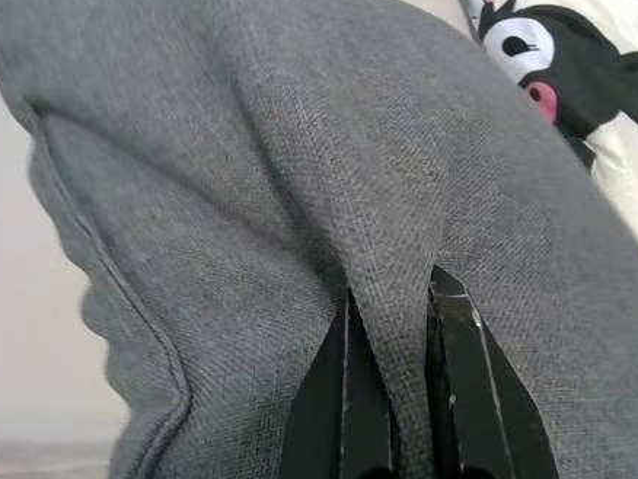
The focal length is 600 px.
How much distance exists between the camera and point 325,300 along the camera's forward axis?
4.43 inches

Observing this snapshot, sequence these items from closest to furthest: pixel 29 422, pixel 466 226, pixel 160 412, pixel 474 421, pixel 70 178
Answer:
pixel 474 421
pixel 160 412
pixel 466 226
pixel 70 178
pixel 29 422

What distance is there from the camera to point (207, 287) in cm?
12.5

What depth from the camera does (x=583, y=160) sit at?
0.381 m

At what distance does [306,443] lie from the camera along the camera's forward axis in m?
0.075

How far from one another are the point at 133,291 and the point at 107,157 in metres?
0.042

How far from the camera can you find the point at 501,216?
0.138 meters

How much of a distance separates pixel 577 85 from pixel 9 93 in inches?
14.20

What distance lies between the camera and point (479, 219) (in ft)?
0.441

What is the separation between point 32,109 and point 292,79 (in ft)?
0.295

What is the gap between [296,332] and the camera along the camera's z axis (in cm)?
11.3

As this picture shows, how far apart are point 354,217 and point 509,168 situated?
0.064 meters

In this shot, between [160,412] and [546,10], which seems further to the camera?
[546,10]

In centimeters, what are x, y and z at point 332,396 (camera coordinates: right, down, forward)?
(0.2, 2.1, 8.0)

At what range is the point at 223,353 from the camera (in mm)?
115

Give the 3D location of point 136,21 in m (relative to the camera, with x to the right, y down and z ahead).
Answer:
(-0.048, -0.058, 0.161)

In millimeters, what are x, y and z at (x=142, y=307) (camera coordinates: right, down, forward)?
(-36, 14, 127)

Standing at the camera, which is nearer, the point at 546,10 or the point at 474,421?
the point at 474,421

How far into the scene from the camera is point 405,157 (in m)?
0.119

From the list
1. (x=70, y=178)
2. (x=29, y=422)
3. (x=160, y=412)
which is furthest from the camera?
(x=29, y=422)

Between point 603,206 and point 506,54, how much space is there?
0.317 m

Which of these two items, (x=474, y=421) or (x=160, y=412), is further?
(x=160, y=412)

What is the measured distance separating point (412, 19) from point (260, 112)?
82 millimetres
